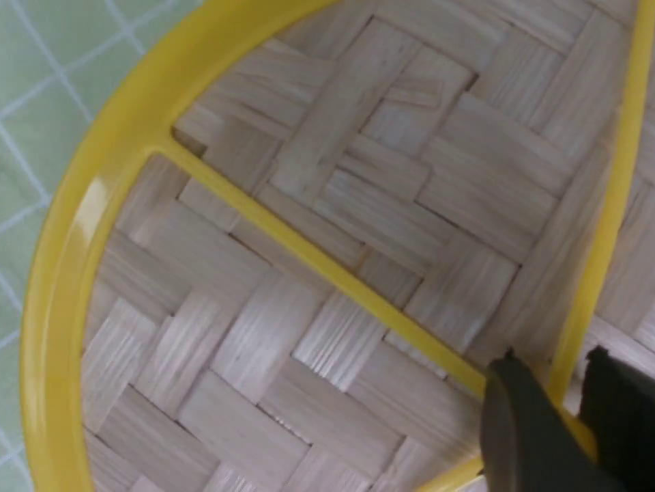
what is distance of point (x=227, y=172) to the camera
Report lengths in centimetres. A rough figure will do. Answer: About 20 cm.
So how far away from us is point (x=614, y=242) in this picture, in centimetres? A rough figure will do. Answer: About 19 cm.
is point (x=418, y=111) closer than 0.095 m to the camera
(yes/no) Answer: No.
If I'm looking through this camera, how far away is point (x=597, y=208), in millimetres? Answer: About 190 mm.
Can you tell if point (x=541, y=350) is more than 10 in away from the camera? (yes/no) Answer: No.
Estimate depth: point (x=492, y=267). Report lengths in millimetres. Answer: About 190 mm.
